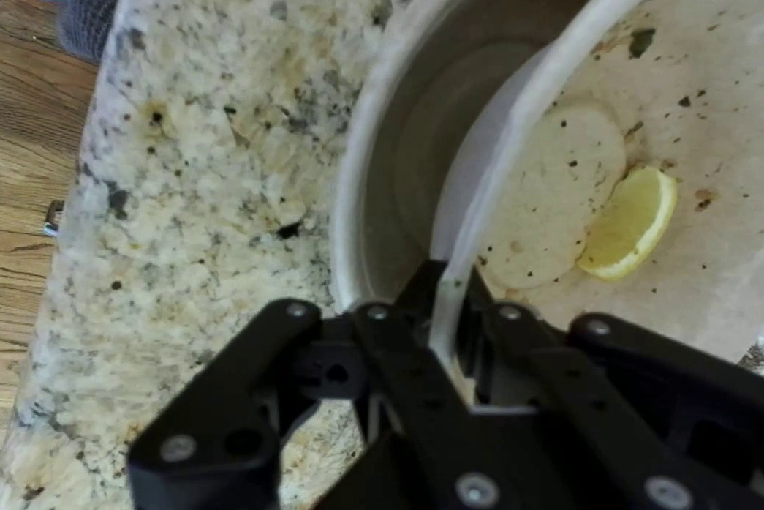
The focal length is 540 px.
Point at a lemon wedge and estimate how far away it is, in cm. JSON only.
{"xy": [630, 225], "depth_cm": 24.1}
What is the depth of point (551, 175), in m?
0.227
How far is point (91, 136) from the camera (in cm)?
19.4
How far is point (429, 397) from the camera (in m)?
0.090
